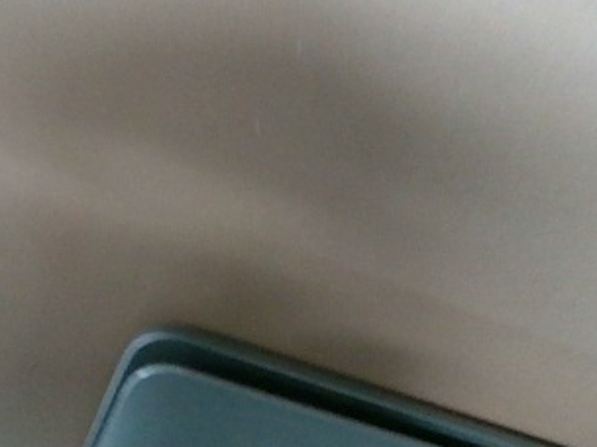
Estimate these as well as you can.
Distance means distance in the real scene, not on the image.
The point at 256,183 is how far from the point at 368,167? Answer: about 24 millimeters
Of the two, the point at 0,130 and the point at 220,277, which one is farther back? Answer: the point at 220,277
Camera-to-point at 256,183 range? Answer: about 163 millimeters
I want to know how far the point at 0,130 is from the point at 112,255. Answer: about 37 millimeters
